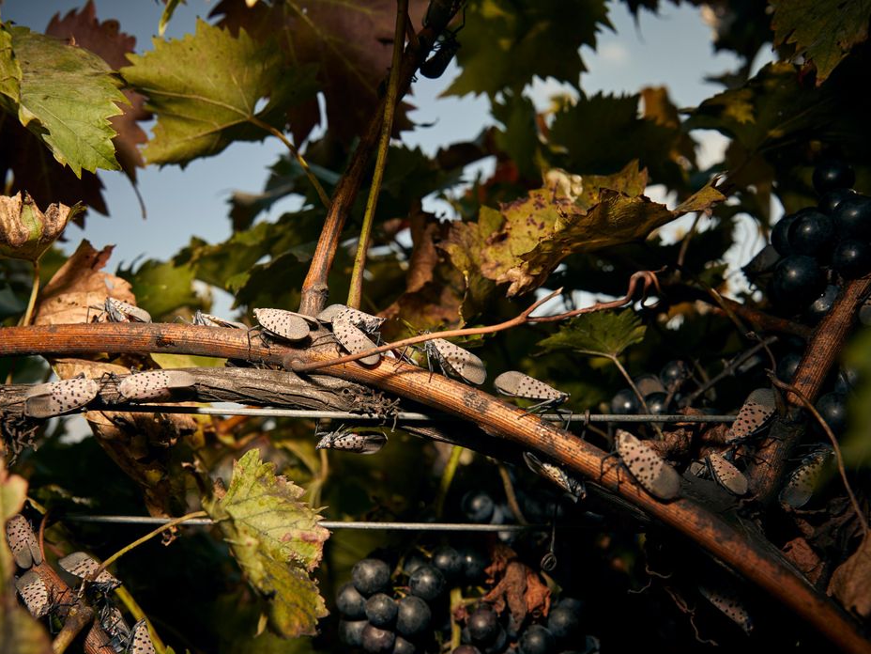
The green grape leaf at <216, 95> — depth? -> 35.1 cm
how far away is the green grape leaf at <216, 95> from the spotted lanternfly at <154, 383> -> 14.6 cm
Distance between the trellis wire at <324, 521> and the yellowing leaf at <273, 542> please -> 2.1 cm
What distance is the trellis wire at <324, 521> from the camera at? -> 28.7 cm
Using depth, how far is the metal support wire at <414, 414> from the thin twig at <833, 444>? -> 13.0 cm
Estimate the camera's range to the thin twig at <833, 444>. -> 25.8 cm
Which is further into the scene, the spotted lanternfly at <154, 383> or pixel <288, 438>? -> pixel <288, 438>
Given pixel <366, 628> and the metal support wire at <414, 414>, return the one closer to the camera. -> the metal support wire at <414, 414>
